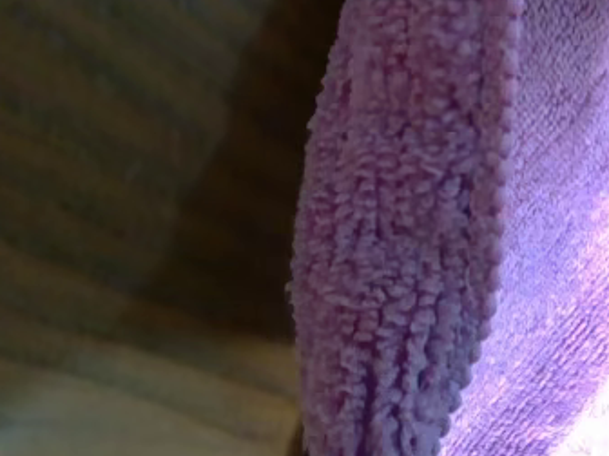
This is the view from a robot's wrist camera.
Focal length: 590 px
1. Would you say the spot at pixel (24, 288) is behind the spot at pixel (575, 227), depth-wise, from the camera's view? (yes/no)
no
2. Would you say the spot at pixel (116, 254) is behind the spot at pixel (573, 295), depth-wise, from the camera's view? (yes/no)
no
3. Length of the straight line joining the spot at pixel (573, 295) and the spot at pixel (171, 85)?
9.9 cm
4. How far is the spot at pixel (171, 85) from where the picture was taken?
7.5 cm
5. How far does the spot at pixel (231, 286) lie from the point of view of this shot?
9.4 cm
6. Could you check if the spot at pixel (71, 219) is closer to the camera than 4 cm? (yes/no)
no
7. Checking: how far is the spot at pixel (231, 286) from the spot at pixel (575, 227)?
7.1 cm
